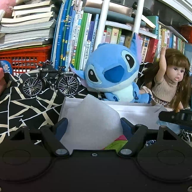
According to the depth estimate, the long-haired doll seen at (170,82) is 12 inches from the camera.
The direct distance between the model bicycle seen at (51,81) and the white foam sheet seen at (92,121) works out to 9 inches.
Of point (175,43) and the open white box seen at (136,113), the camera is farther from point (175,43).
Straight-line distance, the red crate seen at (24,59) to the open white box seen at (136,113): 15 inches.
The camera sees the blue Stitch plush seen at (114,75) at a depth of 10 inches.
